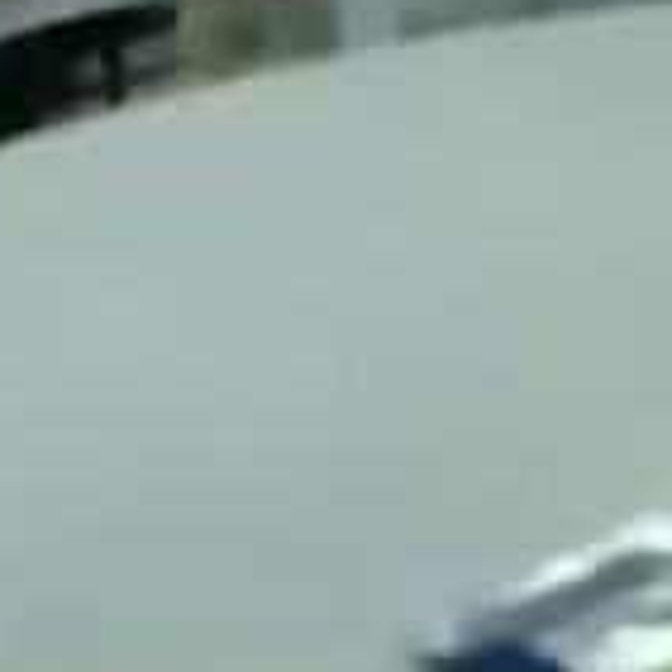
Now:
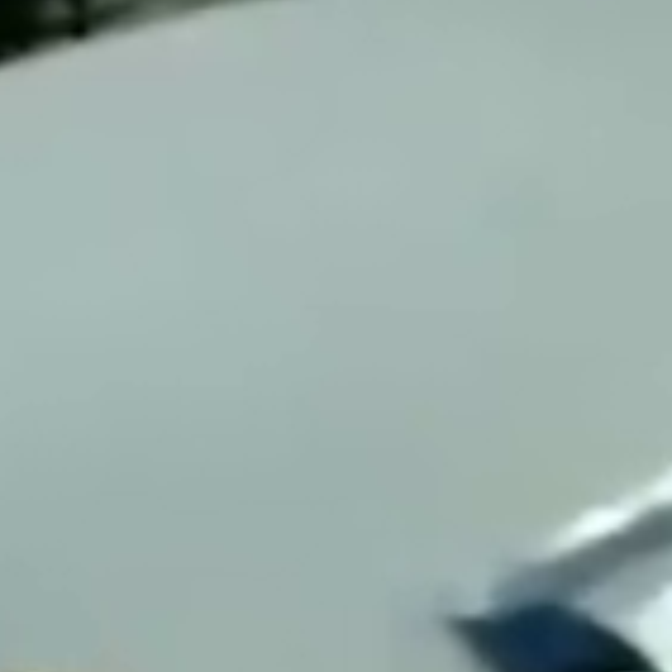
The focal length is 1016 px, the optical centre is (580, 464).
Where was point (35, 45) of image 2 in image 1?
[71, 109]
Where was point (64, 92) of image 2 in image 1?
[90, 163]
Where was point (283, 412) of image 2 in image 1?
[281, 471]
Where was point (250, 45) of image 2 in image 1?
[268, 116]
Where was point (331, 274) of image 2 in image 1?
[332, 341]
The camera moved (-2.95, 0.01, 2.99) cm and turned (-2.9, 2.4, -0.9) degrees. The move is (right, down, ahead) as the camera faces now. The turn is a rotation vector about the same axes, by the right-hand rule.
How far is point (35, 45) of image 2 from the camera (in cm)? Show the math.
Same point in image 1: (71, 109)
Lens distortion: too large to triangulate
Depth ≈ 280.7 cm
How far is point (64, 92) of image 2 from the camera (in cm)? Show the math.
Same point in image 1: (90, 163)
Lens distortion: too large to triangulate
Depth ≈ 76.9 cm
